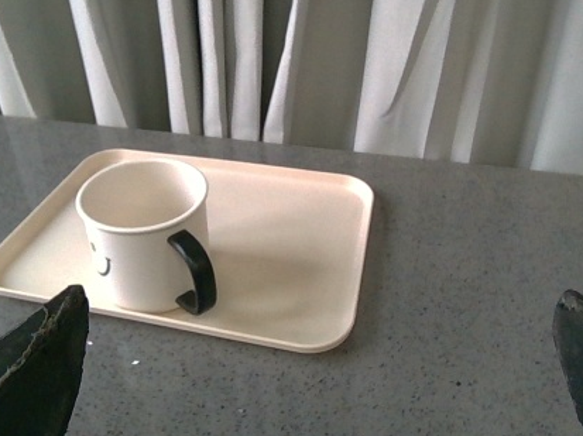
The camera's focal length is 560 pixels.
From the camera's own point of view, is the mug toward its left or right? left
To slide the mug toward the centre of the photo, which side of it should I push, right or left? left
